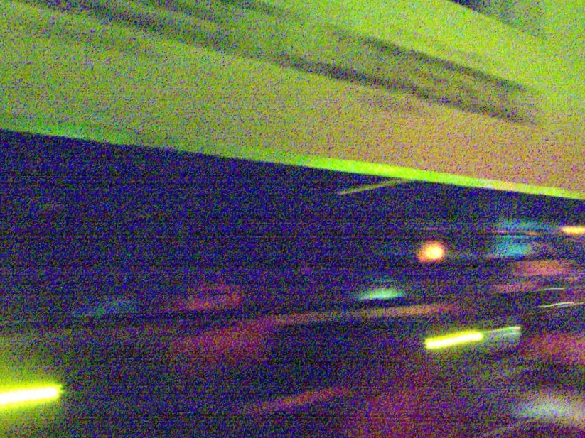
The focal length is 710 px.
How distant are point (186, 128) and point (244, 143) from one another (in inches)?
9.3

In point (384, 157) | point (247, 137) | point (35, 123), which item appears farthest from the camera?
point (384, 157)

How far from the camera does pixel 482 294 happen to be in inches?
180

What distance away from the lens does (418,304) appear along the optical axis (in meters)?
4.74

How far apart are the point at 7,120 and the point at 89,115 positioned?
0.93ft

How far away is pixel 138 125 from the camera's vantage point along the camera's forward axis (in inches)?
92.8

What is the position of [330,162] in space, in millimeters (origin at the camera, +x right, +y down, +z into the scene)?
(160, -239, 3139)

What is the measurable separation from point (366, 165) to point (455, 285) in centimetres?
151

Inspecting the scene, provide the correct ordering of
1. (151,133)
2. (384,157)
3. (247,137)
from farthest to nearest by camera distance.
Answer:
(384,157) > (247,137) > (151,133)

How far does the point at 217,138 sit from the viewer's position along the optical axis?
2.62 metres

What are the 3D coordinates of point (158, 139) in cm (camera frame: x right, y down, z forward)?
(-48, -27, 245)

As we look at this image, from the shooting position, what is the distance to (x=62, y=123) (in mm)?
2176

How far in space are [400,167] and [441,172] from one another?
0.36 metres

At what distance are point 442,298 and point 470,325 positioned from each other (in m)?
0.47

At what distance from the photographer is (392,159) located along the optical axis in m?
3.43

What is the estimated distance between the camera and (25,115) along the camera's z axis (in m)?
2.07

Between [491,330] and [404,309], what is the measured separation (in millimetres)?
947

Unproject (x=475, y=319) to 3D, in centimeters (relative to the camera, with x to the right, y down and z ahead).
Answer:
(125, 67, 501)

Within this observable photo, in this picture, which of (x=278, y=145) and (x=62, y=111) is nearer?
(x=62, y=111)

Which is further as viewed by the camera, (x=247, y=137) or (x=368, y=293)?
(x=368, y=293)

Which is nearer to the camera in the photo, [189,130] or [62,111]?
[62,111]

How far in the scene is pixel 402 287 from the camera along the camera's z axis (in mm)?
4040

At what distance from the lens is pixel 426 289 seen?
430 centimetres
